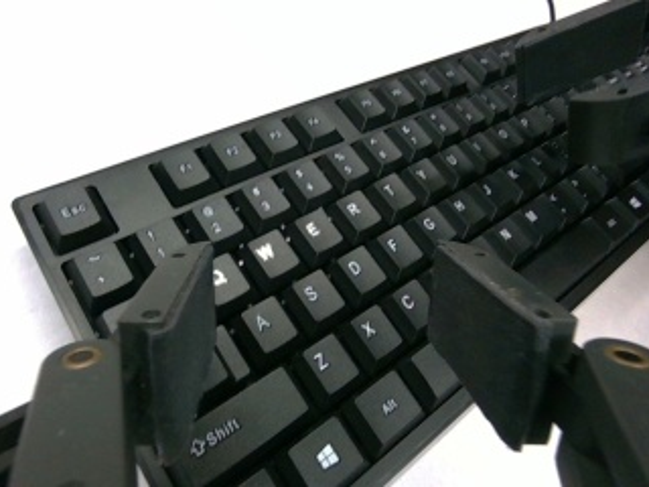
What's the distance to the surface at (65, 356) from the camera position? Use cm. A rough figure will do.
About 6 centimeters
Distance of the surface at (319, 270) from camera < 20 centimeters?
Yes
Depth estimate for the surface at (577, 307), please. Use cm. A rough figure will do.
About 18 centimeters
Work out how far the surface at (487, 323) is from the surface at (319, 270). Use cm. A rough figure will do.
About 7 centimeters
